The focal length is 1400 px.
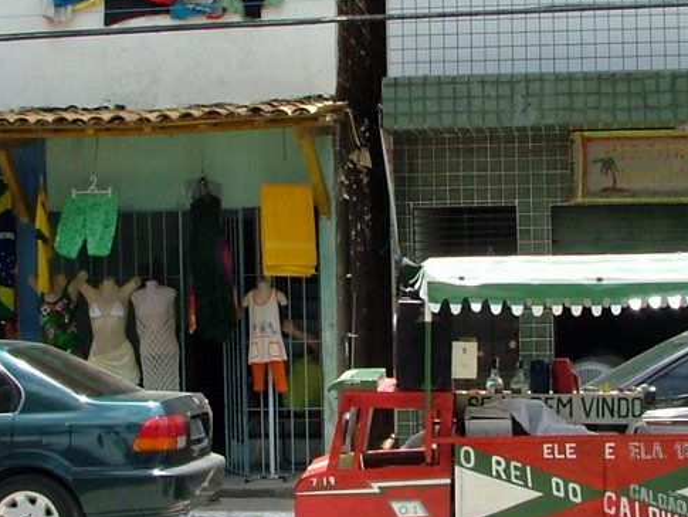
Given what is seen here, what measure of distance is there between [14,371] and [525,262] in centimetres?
380

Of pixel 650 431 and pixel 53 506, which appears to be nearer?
pixel 650 431

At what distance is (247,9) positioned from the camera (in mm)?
13264

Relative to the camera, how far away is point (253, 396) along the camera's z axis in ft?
42.6

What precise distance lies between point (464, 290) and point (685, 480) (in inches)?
57.5

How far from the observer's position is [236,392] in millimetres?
12920

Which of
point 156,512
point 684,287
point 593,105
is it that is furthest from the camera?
point 593,105

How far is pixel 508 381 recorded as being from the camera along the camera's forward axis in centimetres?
1168

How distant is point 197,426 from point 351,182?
397 centimetres

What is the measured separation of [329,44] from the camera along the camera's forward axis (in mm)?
12874

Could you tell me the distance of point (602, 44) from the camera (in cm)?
1265

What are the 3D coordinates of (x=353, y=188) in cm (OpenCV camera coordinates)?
(9, -66, 1309)

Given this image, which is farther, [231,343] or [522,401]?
[231,343]

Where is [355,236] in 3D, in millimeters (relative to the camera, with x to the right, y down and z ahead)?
(108, -206, 13143)

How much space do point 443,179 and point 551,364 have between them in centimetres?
472

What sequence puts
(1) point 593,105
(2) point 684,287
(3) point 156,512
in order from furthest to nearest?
1. (1) point 593,105
2. (3) point 156,512
3. (2) point 684,287

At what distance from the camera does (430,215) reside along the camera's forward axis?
13124mm

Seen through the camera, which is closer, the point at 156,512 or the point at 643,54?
the point at 156,512

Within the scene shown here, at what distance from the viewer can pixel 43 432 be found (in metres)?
8.94

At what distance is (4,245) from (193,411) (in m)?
4.34

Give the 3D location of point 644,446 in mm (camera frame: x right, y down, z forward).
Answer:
(1496, 935, 6919)

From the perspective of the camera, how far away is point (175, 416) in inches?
361

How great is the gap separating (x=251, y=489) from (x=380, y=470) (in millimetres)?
5084
